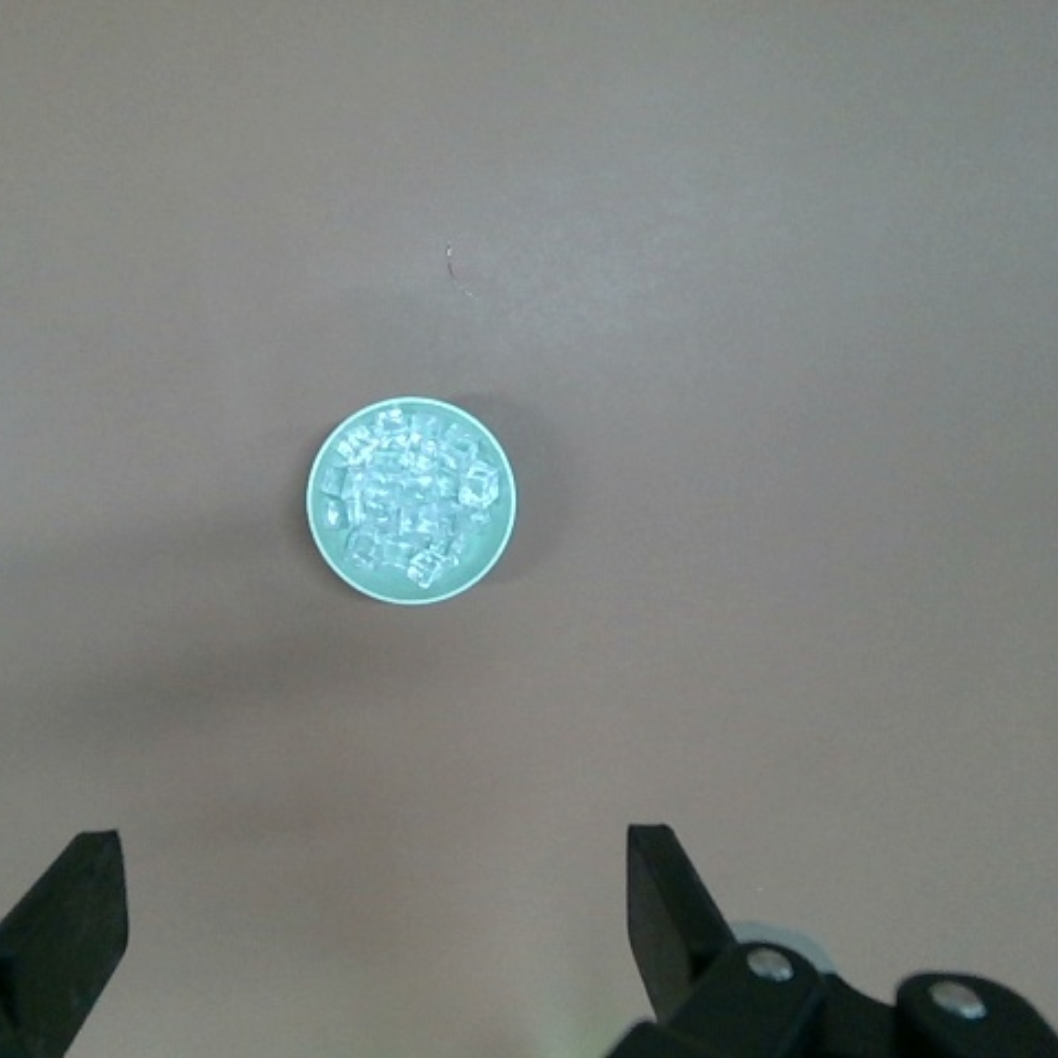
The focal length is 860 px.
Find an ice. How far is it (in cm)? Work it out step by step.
Pixel: (408, 497)
Edges: (327, 468), (488, 522)
Size in the image = sqrt((488 - 327)^2 + (522 - 468)^2) = 170 px
Physical size: about 11.2 cm
Depth = focal length * physical size / size in the image = 860 * 11.2 / 170 = 56.7 cm
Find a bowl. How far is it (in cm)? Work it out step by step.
Pixel: (316, 505)
Edges: (307, 501), (516, 501)
Size in the image = 516 - 307 = 209 px
Physical size: about 13.6 cm
Depth = focal length * physical size / size in the image = 860 * 13.6 / 209 = 56.0 cm
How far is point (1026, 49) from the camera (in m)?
0.552
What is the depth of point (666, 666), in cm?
62.4
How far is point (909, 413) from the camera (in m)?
0.593
